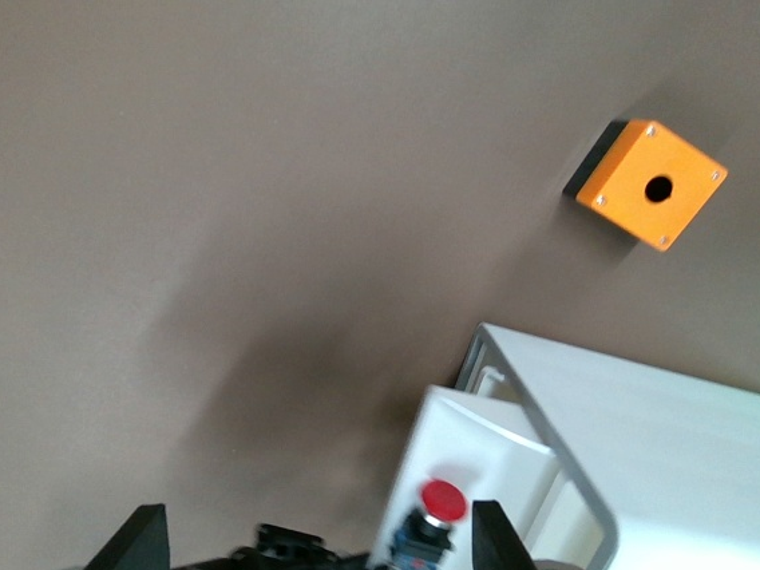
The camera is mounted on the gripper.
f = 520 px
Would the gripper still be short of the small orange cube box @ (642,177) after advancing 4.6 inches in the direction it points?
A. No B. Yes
B
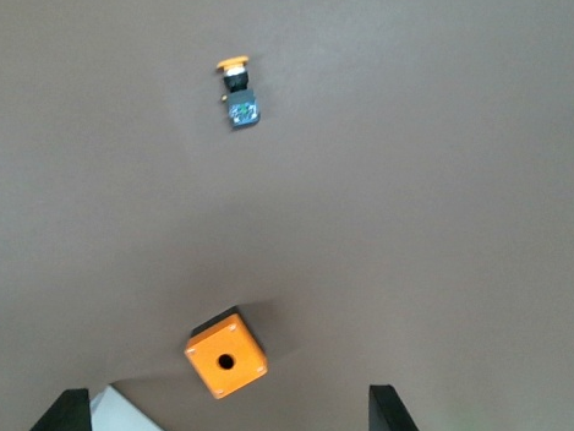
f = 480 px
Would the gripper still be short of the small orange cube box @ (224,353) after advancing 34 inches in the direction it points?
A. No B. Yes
A
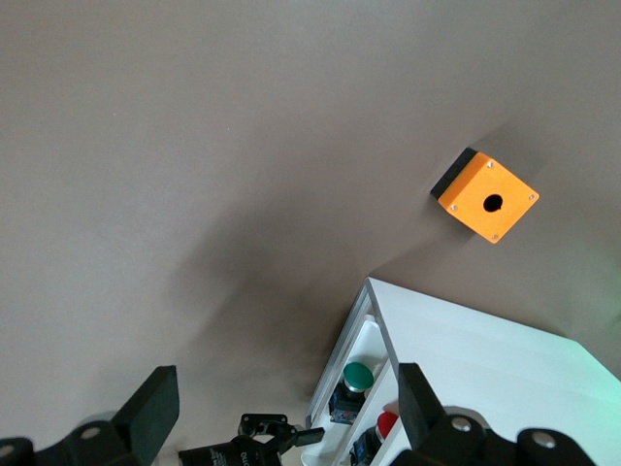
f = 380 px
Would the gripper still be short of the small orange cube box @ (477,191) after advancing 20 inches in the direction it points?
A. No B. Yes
A
